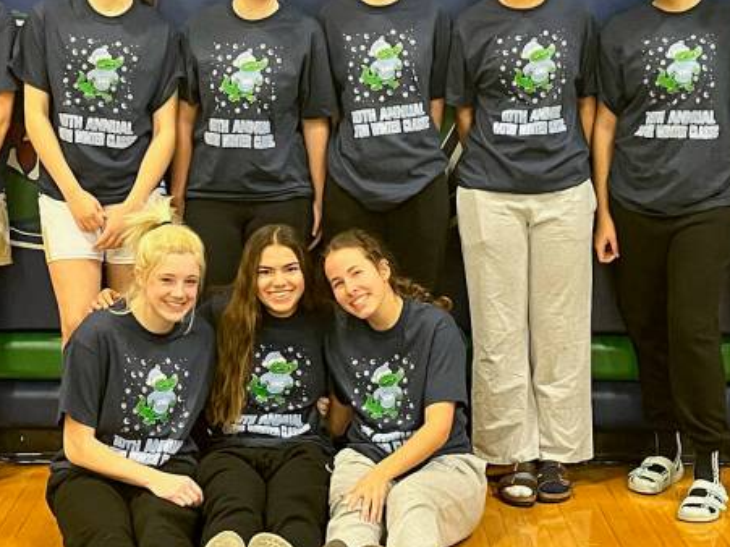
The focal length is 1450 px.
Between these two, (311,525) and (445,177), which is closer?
(311,525)

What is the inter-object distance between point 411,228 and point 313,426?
0.57m

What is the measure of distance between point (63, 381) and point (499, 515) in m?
1.13

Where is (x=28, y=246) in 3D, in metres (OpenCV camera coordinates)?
(-0.90, -0.07, 3.87)

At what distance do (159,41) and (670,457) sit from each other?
5.61 feet

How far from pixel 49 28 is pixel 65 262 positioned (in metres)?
0.58

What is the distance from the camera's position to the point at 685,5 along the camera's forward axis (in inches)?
142

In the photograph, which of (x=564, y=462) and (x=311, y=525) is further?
(x=564, y=462)

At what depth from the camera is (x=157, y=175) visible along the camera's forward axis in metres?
3.58

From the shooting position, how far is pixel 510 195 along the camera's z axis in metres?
3.61

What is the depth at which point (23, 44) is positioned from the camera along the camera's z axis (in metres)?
3.60

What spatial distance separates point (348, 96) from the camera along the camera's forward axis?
11.8ft

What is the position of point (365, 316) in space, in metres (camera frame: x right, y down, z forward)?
(0.00, 0.10, 3.28)

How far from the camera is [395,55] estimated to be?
3.58 metres

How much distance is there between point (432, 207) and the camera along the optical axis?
362 cm

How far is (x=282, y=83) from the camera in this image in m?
3.56

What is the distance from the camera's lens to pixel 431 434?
3245 millimetres

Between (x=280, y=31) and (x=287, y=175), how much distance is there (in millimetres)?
355

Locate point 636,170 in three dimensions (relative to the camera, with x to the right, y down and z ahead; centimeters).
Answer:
(68, -26, 361)

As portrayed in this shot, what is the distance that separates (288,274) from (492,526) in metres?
0.80
